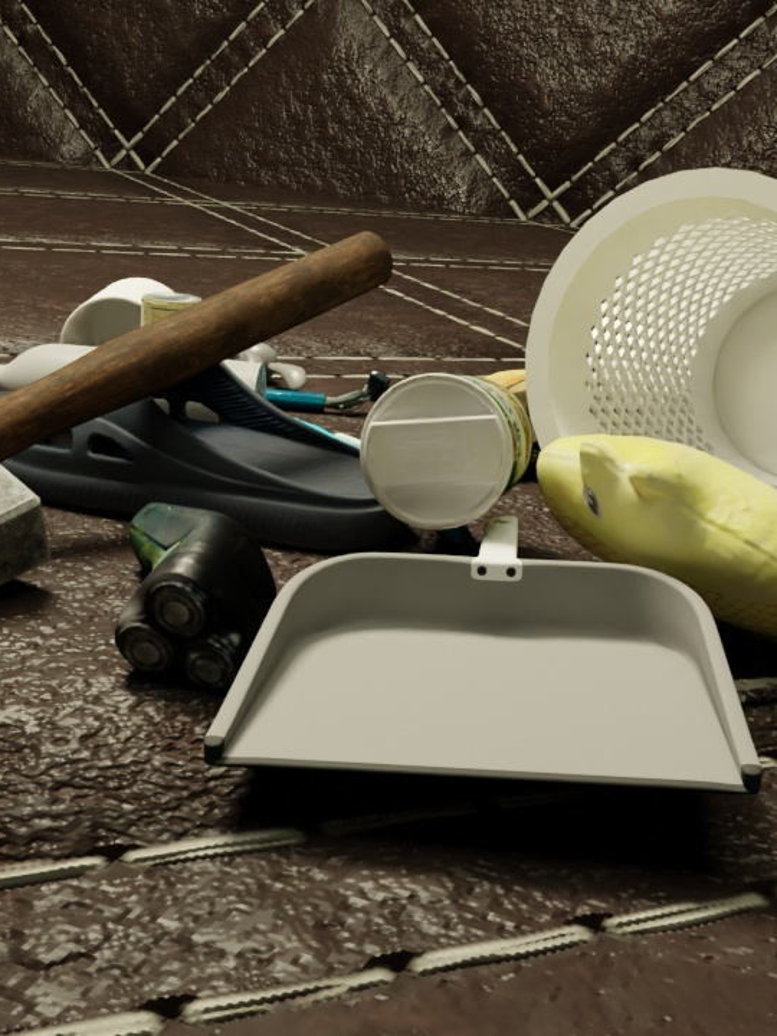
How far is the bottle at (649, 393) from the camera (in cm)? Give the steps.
Edge pixels: (590, 393), (689, 405)
Real size ≈ 7.4 cm
Size in pixels = √((689 − 590)² + (405 − 393)²) = 100 px
Focal length ≈ 1320 px
Depth = focal length × real size ÷ size in pixels = 1320 × 7.4 ÷ 100 = 97.7 cm
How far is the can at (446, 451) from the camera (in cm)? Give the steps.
Edge pixels: (359, 452), (532, 451)
Real size ≈ 8.1 cm
Size in pixels = √((532 − 359)² + (452 − 451)²) = 173 px
Depth = focal length × real size ÷ size in pixels = 1320 × 8.1 ÷ 173 = 61.8 cm
